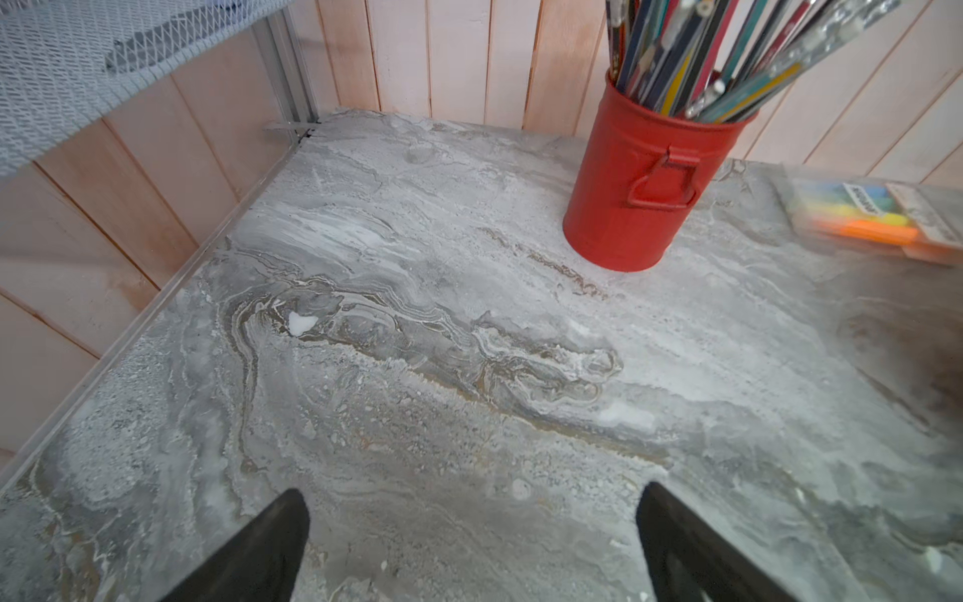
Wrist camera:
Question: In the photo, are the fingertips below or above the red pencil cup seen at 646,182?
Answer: Below.

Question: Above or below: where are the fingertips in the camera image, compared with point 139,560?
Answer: Above.

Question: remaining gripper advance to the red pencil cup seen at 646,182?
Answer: ~17.0 centimetres.

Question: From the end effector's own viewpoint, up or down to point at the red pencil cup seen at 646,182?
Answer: Up.

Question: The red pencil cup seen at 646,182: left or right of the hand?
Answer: Right.

